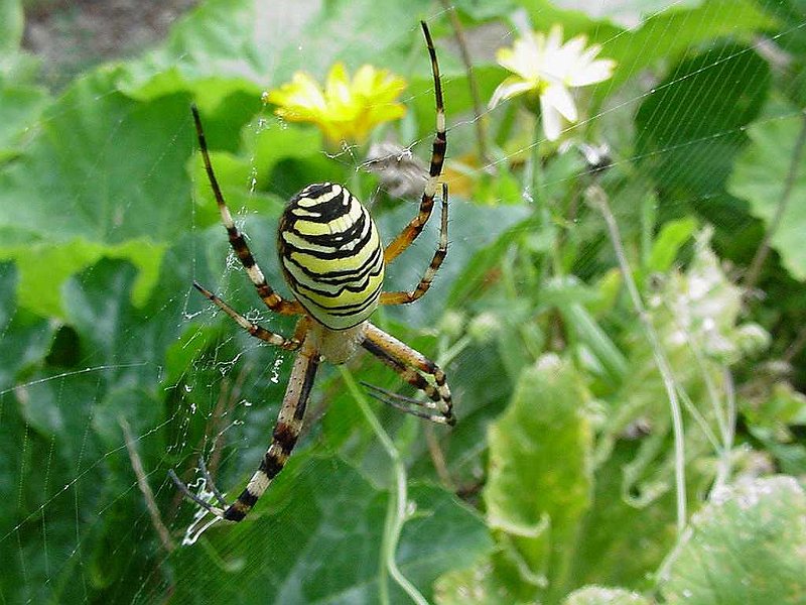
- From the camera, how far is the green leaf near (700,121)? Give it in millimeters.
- Maybe 311 mm.
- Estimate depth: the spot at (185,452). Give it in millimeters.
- Looks like 236 mm.
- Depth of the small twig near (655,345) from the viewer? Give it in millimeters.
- The depth is 301 mm.
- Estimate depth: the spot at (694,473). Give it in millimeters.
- 308 mm or so.
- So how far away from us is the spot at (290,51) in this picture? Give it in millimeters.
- Around 350 mm.
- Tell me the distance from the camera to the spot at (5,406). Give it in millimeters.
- The camera is 269 mm from the spot at (5,406).
